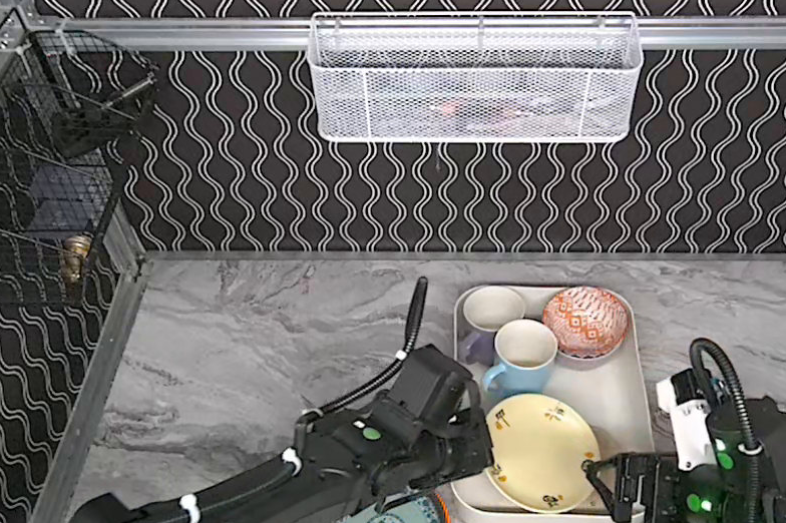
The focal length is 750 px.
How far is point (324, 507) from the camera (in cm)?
57.9
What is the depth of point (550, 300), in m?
1.066
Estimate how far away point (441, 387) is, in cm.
67.6
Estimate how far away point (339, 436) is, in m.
0.624
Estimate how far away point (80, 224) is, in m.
0.858
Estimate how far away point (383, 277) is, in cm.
119.9
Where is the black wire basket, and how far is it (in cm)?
(20, 201), 94.8 cm
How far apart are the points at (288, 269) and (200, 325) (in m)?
0.163
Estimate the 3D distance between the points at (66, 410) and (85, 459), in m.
0.113
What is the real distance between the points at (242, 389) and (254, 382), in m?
0.023
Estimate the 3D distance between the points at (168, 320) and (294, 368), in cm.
22.2
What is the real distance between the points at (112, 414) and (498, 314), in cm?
55.7
